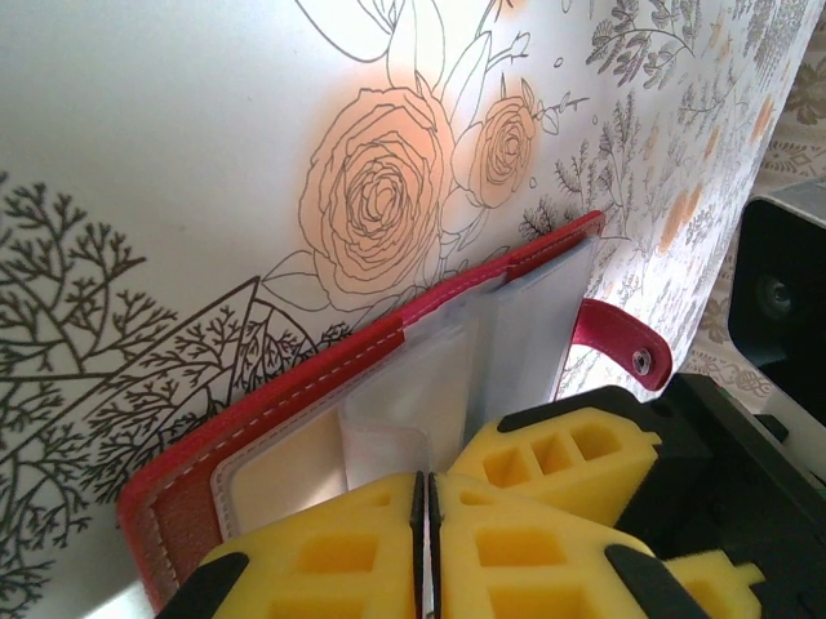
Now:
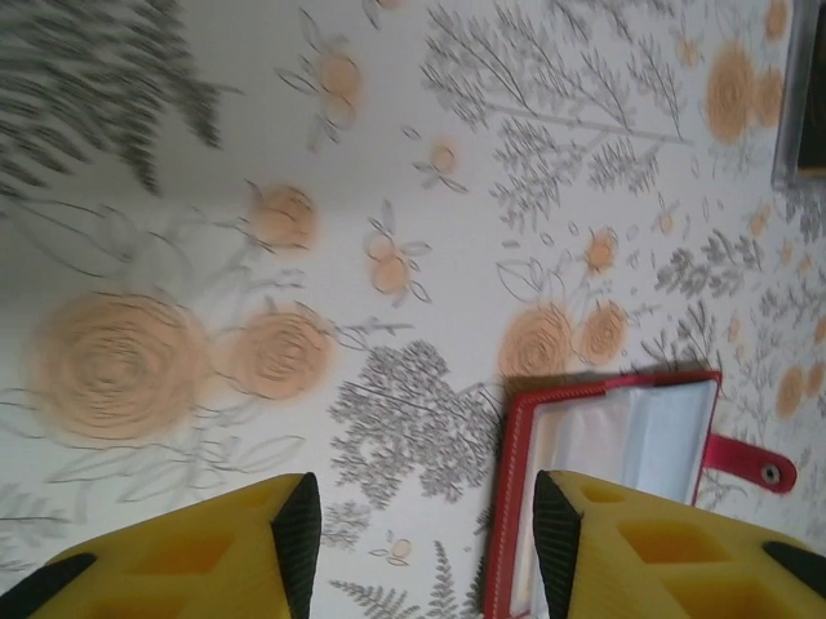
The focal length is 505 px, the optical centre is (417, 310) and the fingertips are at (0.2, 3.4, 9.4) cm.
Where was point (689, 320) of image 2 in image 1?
[615, 126]
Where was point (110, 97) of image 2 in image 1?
out of view
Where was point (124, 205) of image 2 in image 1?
out of view
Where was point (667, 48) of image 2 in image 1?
out of view
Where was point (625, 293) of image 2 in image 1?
[546, 65]
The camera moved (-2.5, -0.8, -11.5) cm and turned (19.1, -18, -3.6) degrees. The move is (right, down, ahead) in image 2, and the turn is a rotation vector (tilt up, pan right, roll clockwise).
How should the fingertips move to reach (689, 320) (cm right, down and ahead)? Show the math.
In image 1: (615, 126)
Lens distortion: small
Without the rotation = (615, 126) rotated by (-19.1, 18, 3.6) degrees = (819, 305)
Parallax in x = 819 - 689 = 130 px
Pixels from centre = 819 - 417 = 402 px
Depth = (focal length * move right - pixels from centre * move ahead) / parallax = (505 * (-2.5) - 402 * (-11.5)) / 130 = (-1262.5 - (-4623)) / 130 = 3360.5 / 130 = 25.9 cm
Right of the camera ~ 14.2 cm
Down from the camera ~ 0.5 cm
Offset = (right, down, depth) - fingertips = (14.2, 0.5, 25.9) - (0.2, 3.4, 9.4) = (14.0, -2.9, 16.5) cm
Would closing now pinch that exact spot? no
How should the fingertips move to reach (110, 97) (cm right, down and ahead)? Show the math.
In image 1: out of view, so can't triangulate
Estimated depth ~ 11.6 cm
Right of the camera ~ -7.2 cm
Down from the camera ~ -5.0 cm
Offset = (right, down, depth) - fingertips = (-7.2, -5.0, 11.6) - (0.2, 3.4, 9.4) = (-7.4, -8.4, 2.2) cm
Would closing now pinch that exact spot? no
